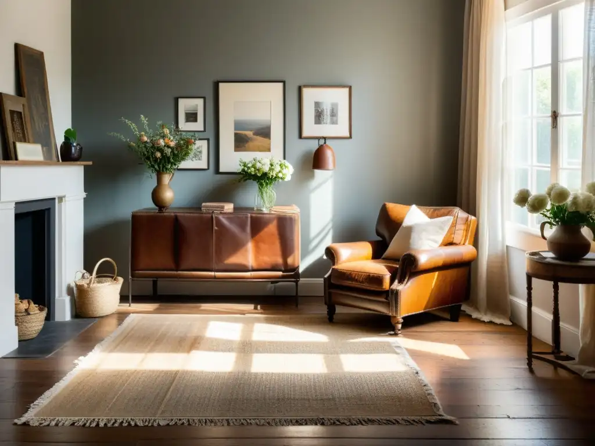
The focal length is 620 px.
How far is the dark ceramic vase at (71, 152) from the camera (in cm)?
514.8
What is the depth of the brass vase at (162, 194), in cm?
552.0
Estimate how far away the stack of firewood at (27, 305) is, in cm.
437.5
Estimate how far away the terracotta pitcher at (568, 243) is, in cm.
352.3
